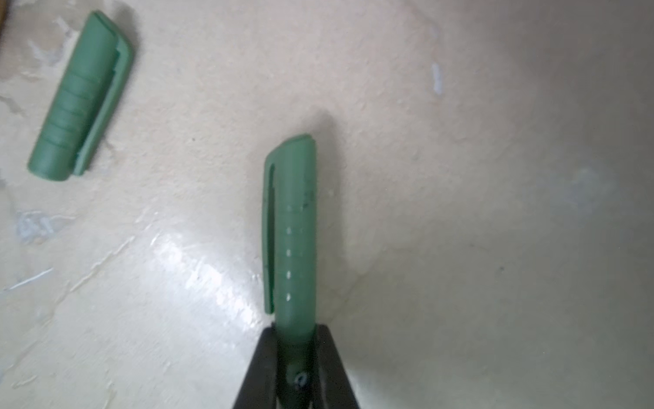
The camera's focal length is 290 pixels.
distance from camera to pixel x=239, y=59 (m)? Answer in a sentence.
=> The estimated depth of pixel x=239, y=59 from the camera is 0.097m.
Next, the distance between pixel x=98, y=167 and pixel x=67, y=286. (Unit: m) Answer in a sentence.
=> The vector from pixel x=98, y=167 to pixel x=67, y=286 has a length of 0.048m.
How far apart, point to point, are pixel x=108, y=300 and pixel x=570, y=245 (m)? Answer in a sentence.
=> The vector from pixel x=108, y=300 to pixel x=570, y=245 has a length of 0.164m.
